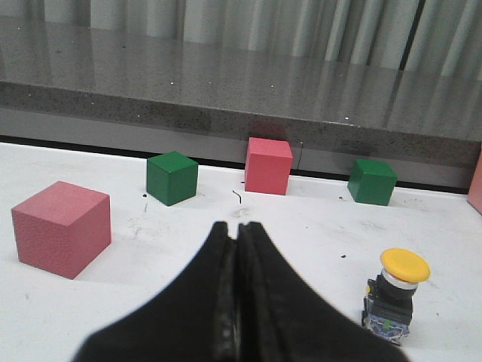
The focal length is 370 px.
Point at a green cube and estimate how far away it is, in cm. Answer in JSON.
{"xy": [171, 180], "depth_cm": 45.1}
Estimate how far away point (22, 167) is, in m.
0.507
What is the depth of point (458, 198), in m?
0.587
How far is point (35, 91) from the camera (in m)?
0.537
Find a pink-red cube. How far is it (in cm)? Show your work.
Position in the image: (62, 224)
Endpoints: (12, 214), (110, 242)
Size in the image = √((110 - 12)² + (242 - 214)²) = 102 px
Physical size ≈ 9.3 cm
Depth = focal length × physical size / size in the image = 370 × 9.3 / 102 = 33.7 cm
